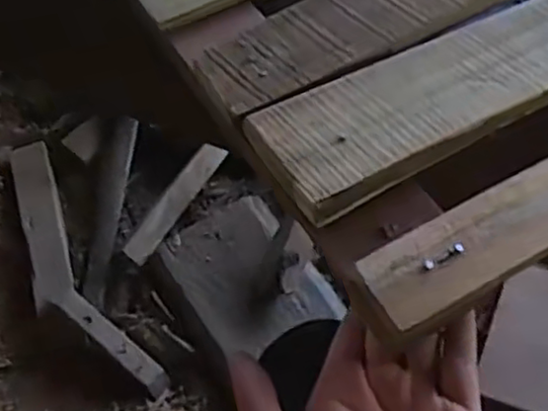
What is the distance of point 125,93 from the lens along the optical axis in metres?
1.25

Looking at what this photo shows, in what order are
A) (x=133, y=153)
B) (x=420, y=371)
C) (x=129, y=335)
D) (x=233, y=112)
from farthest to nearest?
1. (x=133, y=153)
2. (x=129, y=335)
3. (x=233, y=112)
4. (x=420, y=371)

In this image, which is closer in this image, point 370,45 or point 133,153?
point 370,45

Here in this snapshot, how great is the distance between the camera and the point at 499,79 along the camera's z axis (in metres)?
0.37

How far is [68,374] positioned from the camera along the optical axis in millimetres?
1042

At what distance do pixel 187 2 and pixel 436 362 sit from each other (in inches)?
11.02

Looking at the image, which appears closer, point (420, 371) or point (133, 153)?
point (420, 371)

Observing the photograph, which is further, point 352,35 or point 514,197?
point 352,35

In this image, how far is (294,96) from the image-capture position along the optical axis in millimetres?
381

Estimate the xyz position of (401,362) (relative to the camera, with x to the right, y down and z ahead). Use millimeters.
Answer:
(63, 77, 345)

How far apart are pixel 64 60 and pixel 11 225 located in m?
0.32

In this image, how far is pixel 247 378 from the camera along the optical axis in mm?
334

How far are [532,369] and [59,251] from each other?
0.74 meters

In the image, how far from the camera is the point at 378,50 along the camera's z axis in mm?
395

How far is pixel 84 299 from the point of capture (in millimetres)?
1090

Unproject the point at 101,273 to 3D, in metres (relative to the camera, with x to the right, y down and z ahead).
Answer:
(-0.285, 0.111, 1.128)

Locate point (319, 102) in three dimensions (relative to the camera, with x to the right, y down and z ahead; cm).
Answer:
(2.5, -5.7, 37.6)

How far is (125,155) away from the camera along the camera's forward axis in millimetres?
1230

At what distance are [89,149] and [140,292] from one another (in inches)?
11.47

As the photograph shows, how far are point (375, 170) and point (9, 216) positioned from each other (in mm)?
957

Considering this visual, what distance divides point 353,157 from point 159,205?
0.84 meters

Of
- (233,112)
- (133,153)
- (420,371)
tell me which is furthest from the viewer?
(133,153)

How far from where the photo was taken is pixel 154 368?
1047 millimetres
